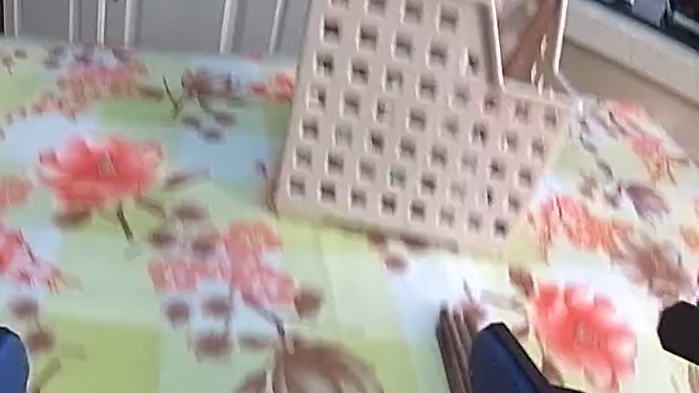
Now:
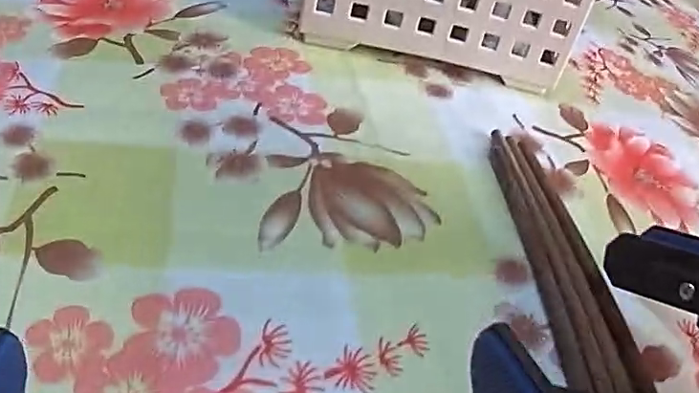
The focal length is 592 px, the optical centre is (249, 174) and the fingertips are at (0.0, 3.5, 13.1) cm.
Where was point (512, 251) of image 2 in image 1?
out of view
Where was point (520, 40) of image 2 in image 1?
[473, 217]
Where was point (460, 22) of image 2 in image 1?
[418, 204]
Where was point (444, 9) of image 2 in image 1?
[403, 192]
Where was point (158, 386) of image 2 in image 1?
out of view
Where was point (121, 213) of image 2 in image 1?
[115, 389]
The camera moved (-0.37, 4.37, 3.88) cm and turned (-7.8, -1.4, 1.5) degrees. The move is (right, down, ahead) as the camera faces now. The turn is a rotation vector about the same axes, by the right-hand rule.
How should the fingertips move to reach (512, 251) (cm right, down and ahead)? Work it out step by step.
In image 1: out of view, so can't triangulate
Depth by eye ≈ 20.1 cm
Right of the camera ≈ 9.7 cm
Down from the camera ≈ 2.8 cm
Offset = (right, down, depth) - fingertips = (9.7, 2.8, 20.1) - (0.0, 3.5, 13.1) = (9.7, -0.7, 7.0) cm
Would closing now pinch that exact spot? no
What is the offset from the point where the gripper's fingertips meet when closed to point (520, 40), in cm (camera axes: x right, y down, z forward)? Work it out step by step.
In image 1: (473, 217)
Lens distortion: too large to triangulate
Depth by eye ≈ 26.7 cm
Right of the camera ≈ 13.5 cm
Down from the camera ≈ -6.7 cm
Offset = (right, down, depth) - fingertips = (13.5, -6.7, 26.7) - (0.0, 3.5, 13.1) = (13.5, -10.2, 13.6) cm
Would closing now pinch that exact spot? no
